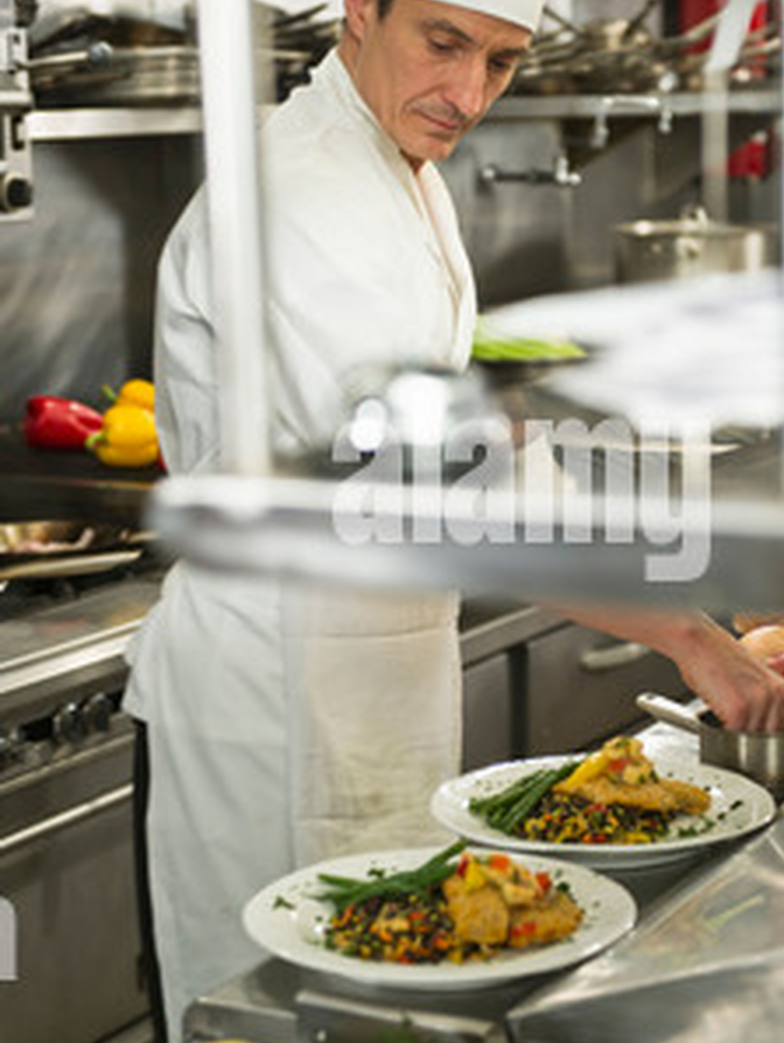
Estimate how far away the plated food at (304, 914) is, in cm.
197.0
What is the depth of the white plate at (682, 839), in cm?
229.3
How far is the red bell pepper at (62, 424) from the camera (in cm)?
389.5
